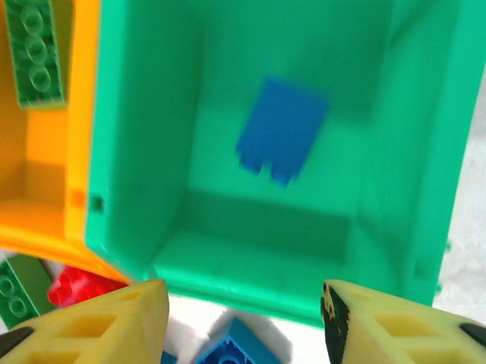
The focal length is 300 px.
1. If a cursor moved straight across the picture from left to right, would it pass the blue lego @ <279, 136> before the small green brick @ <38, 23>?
No.
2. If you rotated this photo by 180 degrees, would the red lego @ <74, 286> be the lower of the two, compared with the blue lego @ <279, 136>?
No.
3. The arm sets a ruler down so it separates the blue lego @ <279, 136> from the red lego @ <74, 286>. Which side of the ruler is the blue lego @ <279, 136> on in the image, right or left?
Right.
